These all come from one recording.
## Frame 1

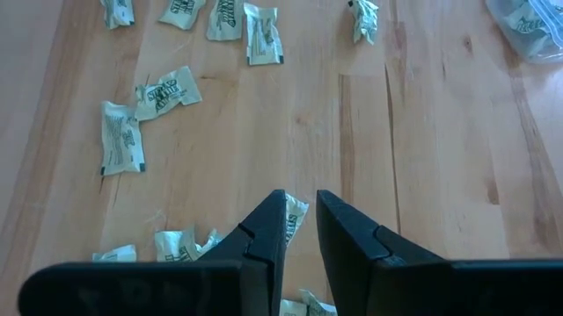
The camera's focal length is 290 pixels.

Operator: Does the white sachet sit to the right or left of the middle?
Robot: left
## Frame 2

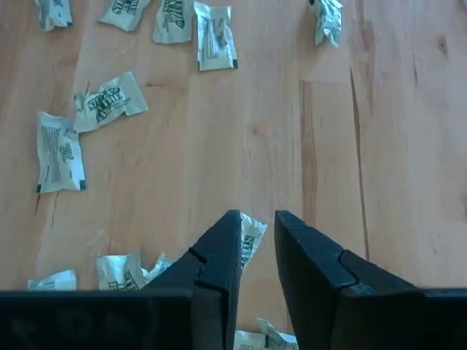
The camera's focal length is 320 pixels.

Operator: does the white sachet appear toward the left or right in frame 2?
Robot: left
